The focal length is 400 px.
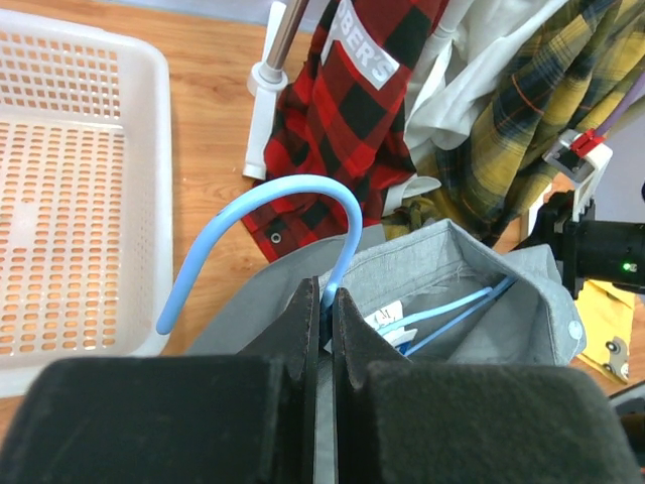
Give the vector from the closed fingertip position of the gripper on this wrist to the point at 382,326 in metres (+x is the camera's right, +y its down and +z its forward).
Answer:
(0.029, 0.024, 0.060)

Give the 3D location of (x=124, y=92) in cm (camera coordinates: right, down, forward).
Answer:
(-23.1, -17.4, 44.1)

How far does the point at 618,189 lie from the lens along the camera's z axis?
2.483 ft

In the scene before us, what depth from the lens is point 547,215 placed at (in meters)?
0.360

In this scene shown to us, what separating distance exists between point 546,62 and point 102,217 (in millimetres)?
454

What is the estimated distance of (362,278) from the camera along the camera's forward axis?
0.686ft

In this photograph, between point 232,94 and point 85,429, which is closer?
point 85,429

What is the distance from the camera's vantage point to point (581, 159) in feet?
1.070

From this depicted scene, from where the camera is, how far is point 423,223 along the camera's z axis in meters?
0.509

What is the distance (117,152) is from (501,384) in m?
0.515

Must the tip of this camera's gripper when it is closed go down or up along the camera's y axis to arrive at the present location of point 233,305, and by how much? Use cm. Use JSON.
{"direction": "down", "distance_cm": 3.8}

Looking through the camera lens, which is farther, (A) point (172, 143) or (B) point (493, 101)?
(A) point (172, 143)

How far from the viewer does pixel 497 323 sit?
0.231m

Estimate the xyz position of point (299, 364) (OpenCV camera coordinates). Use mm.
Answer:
(-6, 23, 75)

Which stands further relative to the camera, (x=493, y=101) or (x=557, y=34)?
(x=493, y=101)

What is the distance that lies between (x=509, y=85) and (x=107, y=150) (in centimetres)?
43.7

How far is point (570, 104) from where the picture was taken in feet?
1.321

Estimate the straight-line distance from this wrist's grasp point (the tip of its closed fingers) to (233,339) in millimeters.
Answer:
239

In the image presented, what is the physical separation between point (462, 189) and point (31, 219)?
0.468 m

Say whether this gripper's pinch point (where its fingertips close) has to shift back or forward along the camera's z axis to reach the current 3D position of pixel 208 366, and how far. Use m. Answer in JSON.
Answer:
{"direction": "back", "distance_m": 0.116}

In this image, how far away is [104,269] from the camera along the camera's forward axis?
395 millimetres

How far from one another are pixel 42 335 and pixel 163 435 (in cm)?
41.2

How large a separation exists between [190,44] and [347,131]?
0.374m

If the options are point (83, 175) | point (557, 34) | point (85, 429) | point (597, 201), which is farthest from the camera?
point (597, 201)

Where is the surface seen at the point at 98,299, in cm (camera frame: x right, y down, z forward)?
(-22.5, 5.3, 38.1)

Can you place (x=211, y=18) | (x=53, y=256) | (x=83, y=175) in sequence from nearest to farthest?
(x=53, y=256) < (x=83, y=175) < (x=211, y=18)

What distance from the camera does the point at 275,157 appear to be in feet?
1.645
